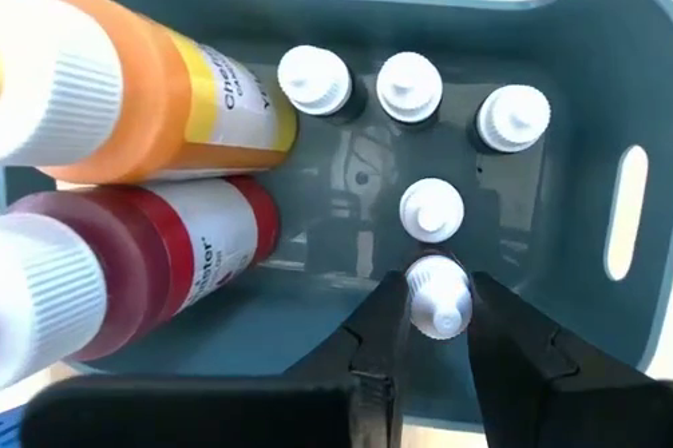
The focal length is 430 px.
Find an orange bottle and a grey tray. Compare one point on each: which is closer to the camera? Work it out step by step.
Orange bottle: at (145, 110), depth ≈ 7.6 cm
Grey tray: at (594, 43), depth ≈ 10.7 cm
Comparison: 7.6 < 10.7
Closer to the camera: orange bottle
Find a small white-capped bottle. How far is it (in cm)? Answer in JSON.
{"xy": [436, 277], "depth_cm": 10.2}
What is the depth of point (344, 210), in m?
0.154
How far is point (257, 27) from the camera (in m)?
0.130
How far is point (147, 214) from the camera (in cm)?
8.9
